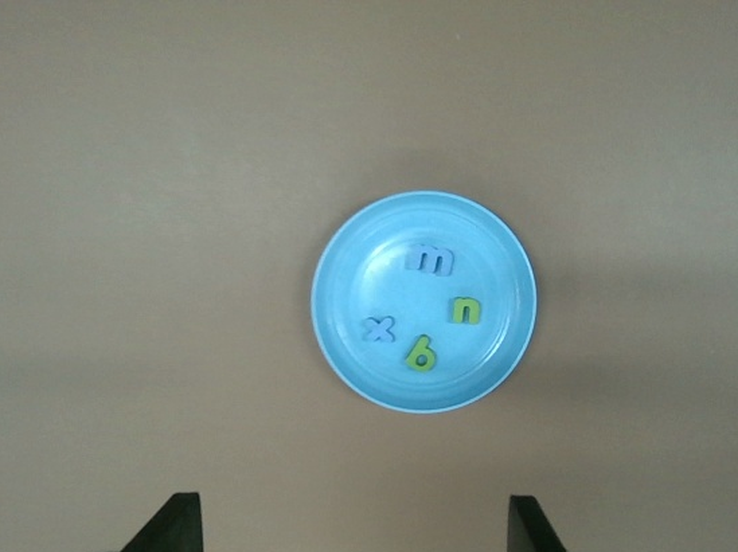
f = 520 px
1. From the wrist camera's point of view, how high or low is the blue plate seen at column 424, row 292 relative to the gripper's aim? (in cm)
up: 6.7 centimeters
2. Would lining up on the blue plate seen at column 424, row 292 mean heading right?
yes
